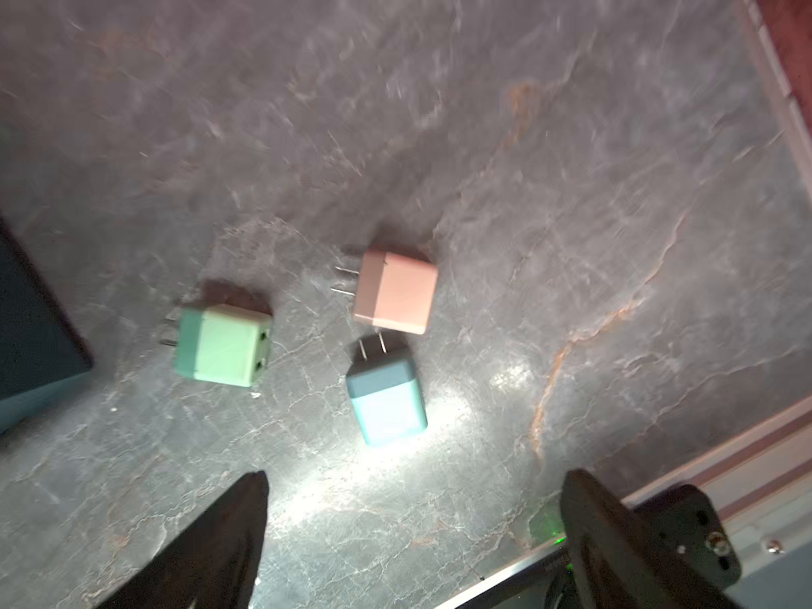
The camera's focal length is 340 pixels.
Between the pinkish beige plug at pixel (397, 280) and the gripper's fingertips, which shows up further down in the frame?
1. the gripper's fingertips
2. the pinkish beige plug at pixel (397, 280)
1
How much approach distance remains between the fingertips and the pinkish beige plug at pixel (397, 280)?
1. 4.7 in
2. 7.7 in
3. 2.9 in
1
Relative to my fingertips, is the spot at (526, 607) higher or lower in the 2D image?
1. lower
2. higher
1
